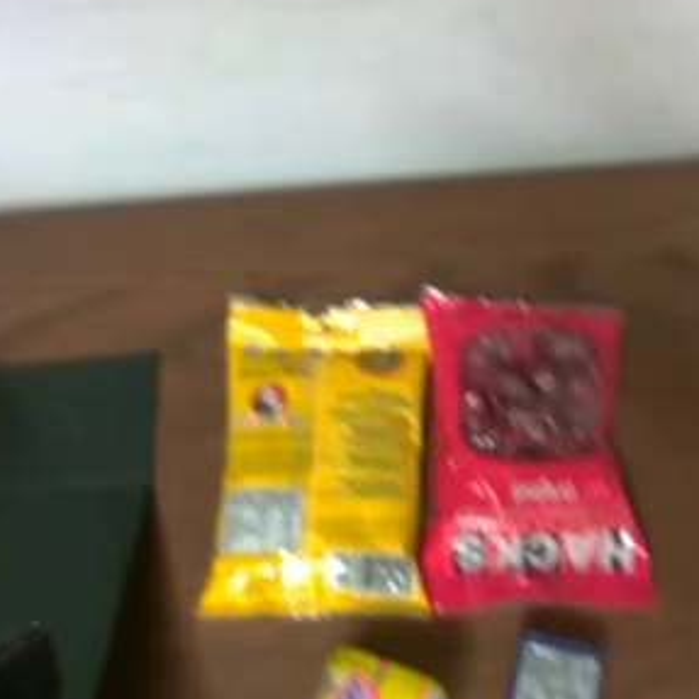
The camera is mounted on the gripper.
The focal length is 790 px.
In image pixels, stepping by dx = x of the yellow packet near <327, 371> minus x of the red crinkly snack packet near <532, 527> moves you which way, right or left? -> left
If this picture were projected onto a translucent screen, which side would the red crinkly snack packet near <532, 527> be on for someone watching from behind it: right or left? -> left
